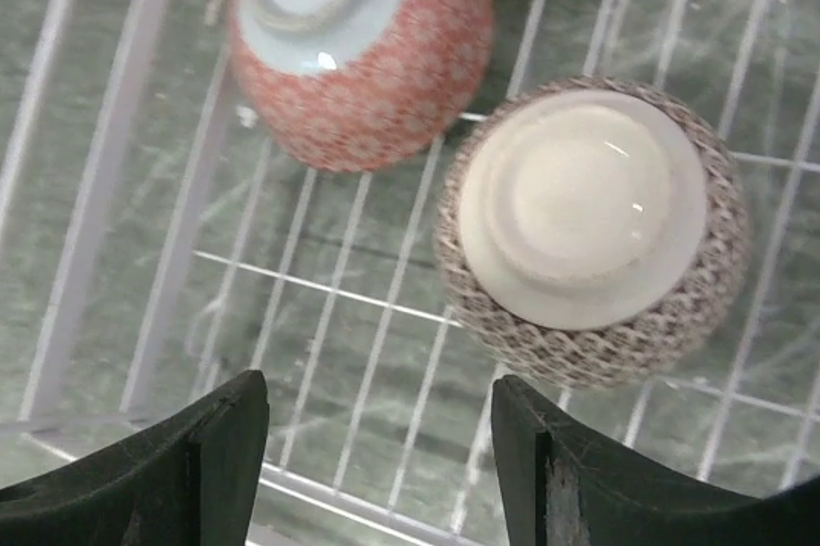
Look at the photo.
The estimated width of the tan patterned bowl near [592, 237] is 9.7 cm.
